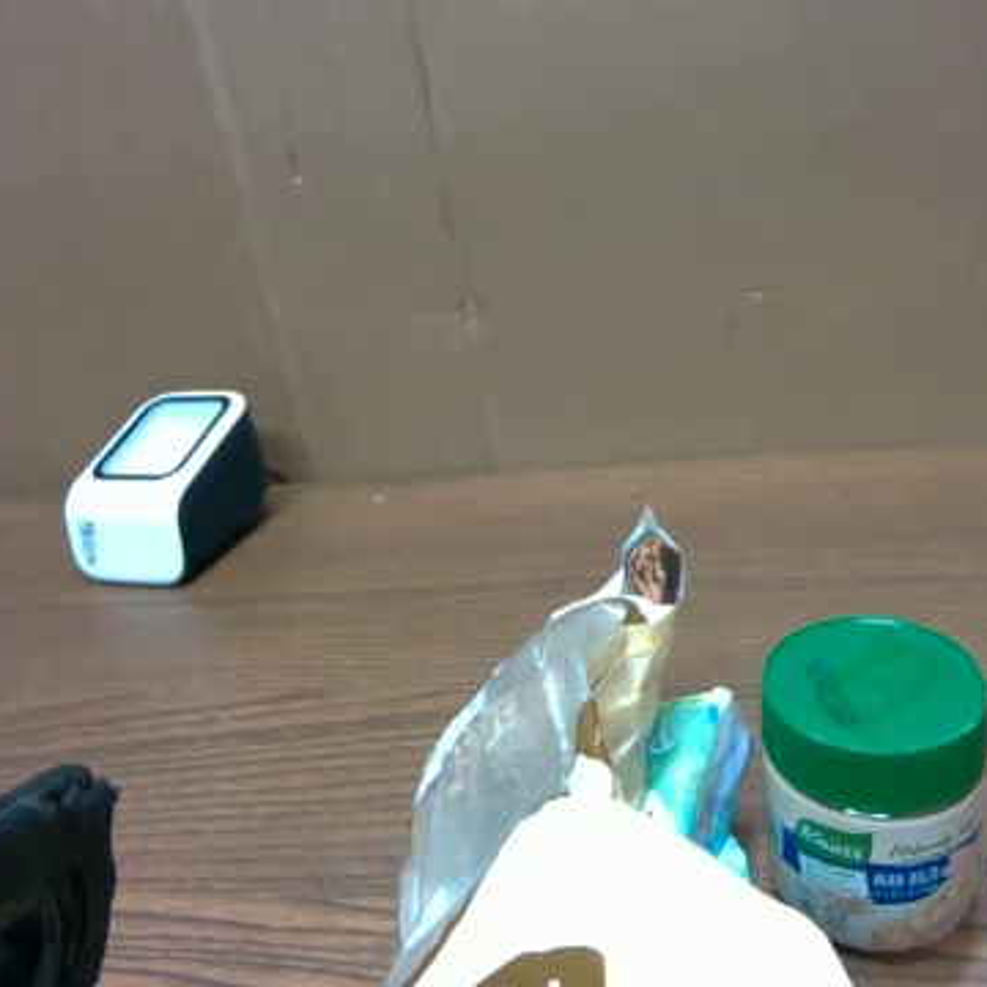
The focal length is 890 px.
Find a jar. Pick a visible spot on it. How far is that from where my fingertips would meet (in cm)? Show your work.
Where the fingertips would meet: at (577, 816), depth ≈ 9.5 cm
Jar: at (875, 686), depth ≈ 26.2 cm
Forward = object depth - fingertip depth = 26.2 - 9.5 = 16.7 cm
Right of the fingertips ≈ 8.8 cm
Down from the fingertips ≈ 2.3 cm
Total distance = √(forward² + right² + down²) = √(16.7² + 8.8² + 2.3²) = 19.0 cm
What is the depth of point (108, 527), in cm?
55.6
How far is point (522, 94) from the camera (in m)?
0.552
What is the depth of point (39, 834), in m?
0.082
